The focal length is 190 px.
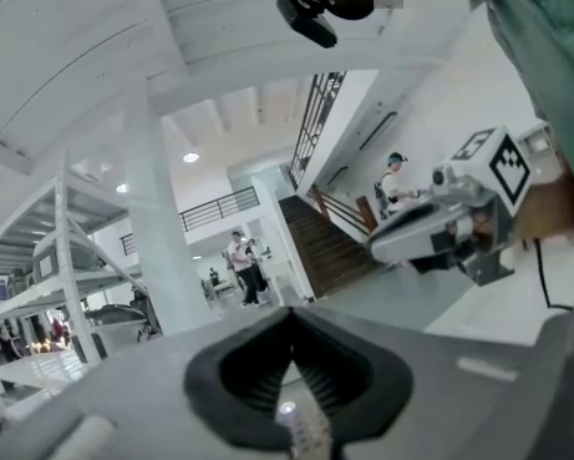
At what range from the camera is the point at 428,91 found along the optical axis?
89.94 inches

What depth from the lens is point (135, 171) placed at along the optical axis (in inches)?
39.00

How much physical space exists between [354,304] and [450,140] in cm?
308.8

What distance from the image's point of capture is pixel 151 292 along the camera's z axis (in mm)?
917

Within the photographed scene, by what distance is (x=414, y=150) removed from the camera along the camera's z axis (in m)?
3.149

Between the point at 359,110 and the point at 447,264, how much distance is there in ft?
10.741

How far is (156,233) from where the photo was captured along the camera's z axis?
965 mm

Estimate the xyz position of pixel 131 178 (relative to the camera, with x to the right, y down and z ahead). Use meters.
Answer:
(-1.014, -0.320, 0.982)

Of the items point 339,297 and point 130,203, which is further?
point 339,297

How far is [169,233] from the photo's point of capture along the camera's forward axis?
1017 mm

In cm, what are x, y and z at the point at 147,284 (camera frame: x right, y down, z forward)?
(-79.9, 32.7, 91.9)

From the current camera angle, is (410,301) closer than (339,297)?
Yes

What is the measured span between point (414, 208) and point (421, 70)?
3.841m

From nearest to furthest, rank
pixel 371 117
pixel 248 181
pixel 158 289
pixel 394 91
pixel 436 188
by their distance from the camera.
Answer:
pixel 436 188 < pixel 158 289 < pixel 394 91 < pixel 371 117 < pixel 248 181

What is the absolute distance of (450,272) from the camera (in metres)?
1.936

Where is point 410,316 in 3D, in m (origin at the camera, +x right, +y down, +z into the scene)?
(1.207, 0.859, 1.590)

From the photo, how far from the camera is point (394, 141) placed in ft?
11.519

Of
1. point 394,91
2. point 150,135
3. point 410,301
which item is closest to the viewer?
point 150,135

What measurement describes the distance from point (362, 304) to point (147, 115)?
2980 millimetres

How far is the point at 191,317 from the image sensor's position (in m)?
0.932

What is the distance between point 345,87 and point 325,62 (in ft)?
4.617

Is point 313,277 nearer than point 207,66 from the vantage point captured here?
No

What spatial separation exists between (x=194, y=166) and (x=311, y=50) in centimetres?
645.2
